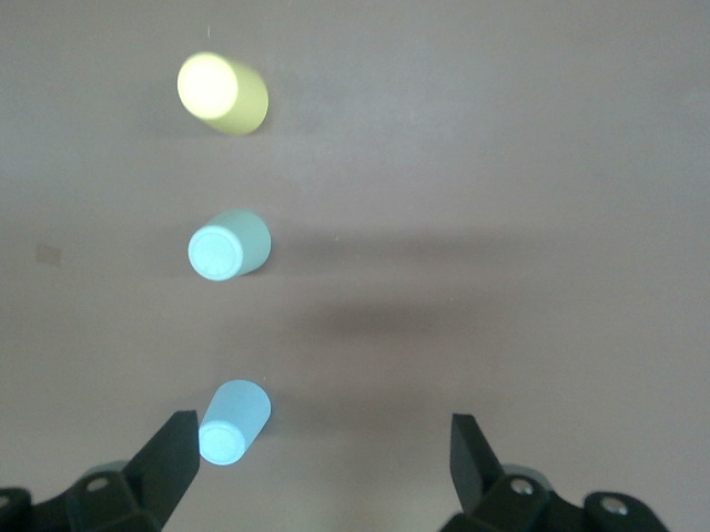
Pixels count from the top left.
Is the robot's tool lined up with the mint cup at (227, 245), allowing 5 centimeters of error? Write 1 for yes and 0 for no.
0

State whether the blue cup at (233, 421) appears left or right of the gripper.
left

Determine the lateral and vertical displacement of the end effector required to align it with the yellow cup at (222, 94) in the gripper's own frame. Measure in centimetres.
11.1 centimeters left, 19.1 centimeters up

What is the remaining forward travel for the fingers to reach the mint cup at (227, 245), in centimetres?
26.6 centimeters

Looking down the gripper's axis, how far ahead of the tips is the yellow cup at (222, 94), in centimetres?
25.3 centimeters

Project the fingertip-to-blue cup at (233, 421) vector onto the approach axis: how long is it, in centimetres?
29.0 centimeters

